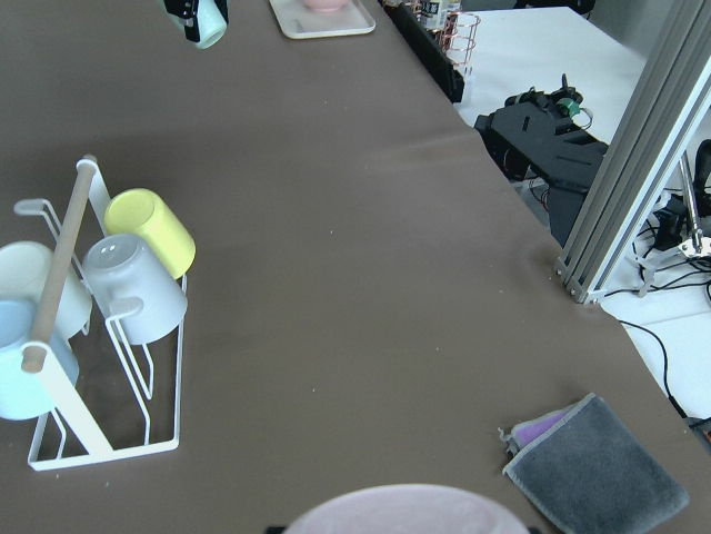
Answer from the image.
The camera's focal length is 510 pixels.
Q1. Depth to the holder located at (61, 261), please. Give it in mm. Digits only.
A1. 420

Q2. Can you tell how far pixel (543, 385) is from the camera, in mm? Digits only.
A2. 545

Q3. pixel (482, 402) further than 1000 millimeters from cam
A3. no

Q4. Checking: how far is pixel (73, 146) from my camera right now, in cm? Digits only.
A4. 84.0

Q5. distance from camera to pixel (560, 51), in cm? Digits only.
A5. 139.4

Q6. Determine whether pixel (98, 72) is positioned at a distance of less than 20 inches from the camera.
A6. no

